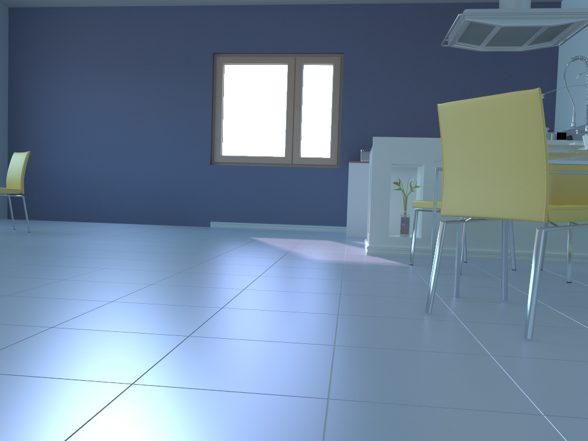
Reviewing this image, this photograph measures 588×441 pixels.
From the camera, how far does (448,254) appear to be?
134 inches

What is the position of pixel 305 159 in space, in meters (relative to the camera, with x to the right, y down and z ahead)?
(0.13, -0.68, 5.73)

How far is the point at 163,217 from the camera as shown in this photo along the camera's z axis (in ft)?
19.4

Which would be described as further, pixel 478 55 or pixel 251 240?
pixel 478 55

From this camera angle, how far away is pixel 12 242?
354cm

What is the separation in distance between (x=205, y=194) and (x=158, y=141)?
2.71 ft

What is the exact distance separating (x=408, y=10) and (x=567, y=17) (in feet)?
8.08

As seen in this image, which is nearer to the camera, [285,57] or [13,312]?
[13,312]

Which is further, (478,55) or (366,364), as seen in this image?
(478,55)

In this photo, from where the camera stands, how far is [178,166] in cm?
586

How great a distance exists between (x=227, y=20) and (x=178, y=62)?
0.72 m

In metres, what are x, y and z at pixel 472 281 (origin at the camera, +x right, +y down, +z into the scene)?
(0.87, 0.29, 2.46)

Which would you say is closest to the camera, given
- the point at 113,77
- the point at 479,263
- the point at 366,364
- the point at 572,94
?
the point at 366,364

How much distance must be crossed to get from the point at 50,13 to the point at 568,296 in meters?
6.16

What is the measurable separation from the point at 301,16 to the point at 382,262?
3607mm

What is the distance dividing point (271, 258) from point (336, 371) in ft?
6.61

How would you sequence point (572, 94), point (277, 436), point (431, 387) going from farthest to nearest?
1. point (572, 94)
2. point (431, 387)
3. point (277, 436)

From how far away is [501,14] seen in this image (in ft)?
10.8

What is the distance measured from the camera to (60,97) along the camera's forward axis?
5.98 metres

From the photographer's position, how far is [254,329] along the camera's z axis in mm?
1450

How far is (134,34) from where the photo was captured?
5.84 meters

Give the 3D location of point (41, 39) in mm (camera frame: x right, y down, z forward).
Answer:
(-2962, -2126, 5976)

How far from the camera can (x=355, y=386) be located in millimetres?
1032
